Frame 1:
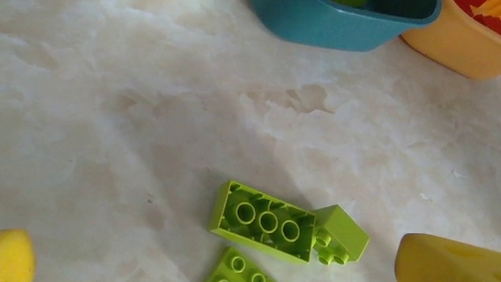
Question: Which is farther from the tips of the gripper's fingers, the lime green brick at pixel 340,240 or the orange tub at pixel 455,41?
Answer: orange tub

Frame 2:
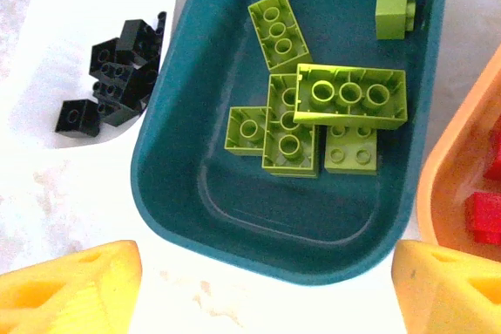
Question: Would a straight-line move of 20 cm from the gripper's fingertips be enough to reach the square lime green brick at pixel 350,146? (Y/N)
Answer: Y

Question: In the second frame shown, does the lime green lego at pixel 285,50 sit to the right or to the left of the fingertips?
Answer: right

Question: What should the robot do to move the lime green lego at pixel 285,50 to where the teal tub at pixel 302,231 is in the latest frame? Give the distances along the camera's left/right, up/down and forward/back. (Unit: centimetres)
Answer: 1.0 to the right, then 12.8 down, then 3.3 back

